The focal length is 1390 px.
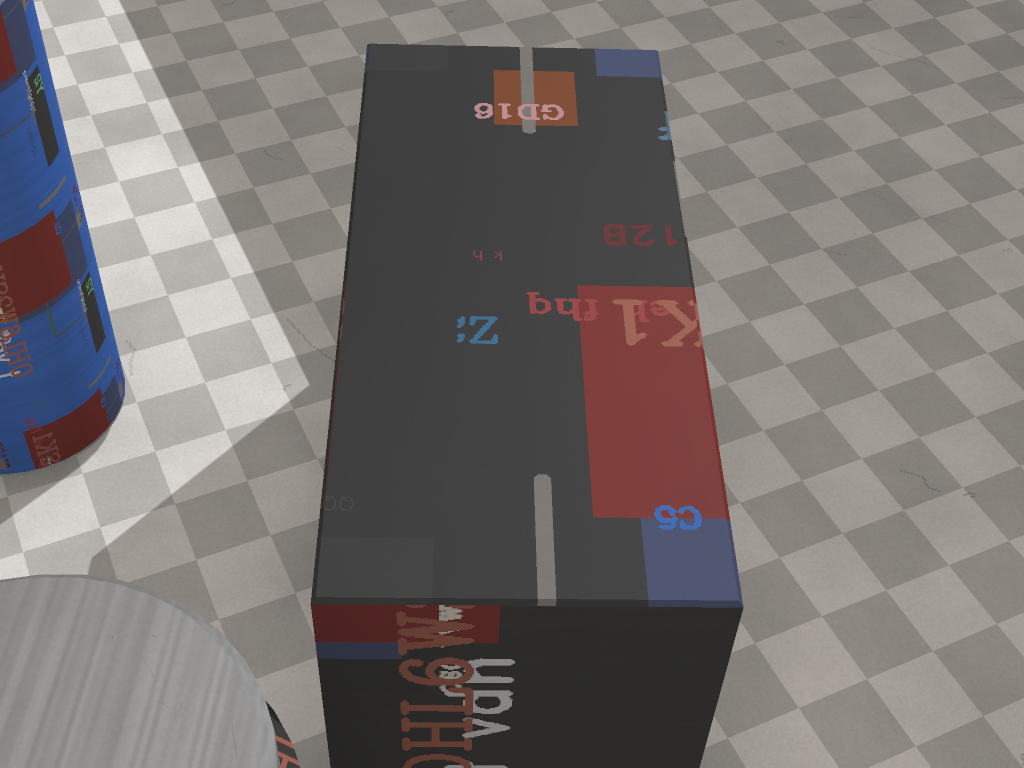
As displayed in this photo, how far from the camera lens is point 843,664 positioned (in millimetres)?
327

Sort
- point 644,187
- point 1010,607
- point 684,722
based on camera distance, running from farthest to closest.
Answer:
point 1010,607 → point 644,187 → point 684,722

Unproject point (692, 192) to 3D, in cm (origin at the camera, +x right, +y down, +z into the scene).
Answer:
(5.8, -6.1, 44.6)

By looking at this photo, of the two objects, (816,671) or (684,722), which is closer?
(684,722)

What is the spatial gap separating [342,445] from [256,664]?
0.327 ft

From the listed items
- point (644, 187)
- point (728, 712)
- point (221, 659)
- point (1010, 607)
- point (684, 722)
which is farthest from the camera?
point (1010, 607)

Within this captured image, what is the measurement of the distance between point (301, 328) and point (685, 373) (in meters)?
0.168

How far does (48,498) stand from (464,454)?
0.510 feet

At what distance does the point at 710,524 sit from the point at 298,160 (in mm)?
258

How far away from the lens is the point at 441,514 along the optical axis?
23.4 cm

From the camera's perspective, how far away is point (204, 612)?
33.1 centimetres

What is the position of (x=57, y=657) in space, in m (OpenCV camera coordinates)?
(-0.067, 0.040, 0.206)

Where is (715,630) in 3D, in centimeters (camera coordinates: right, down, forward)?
(3.3, 4.0, 22.9)

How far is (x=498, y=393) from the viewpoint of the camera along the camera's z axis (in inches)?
9.97

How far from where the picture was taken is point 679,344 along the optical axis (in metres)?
0.264

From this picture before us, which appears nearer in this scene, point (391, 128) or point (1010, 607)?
point (391, 128)

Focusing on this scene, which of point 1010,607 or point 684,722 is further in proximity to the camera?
point 1010,607

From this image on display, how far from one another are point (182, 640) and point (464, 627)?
0.045m

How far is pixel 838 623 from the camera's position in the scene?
13.20 inches

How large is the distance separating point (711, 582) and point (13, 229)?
0.173 meters

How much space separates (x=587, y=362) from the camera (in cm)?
25.9

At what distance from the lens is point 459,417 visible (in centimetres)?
24.9

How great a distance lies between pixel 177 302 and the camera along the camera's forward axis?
403mm
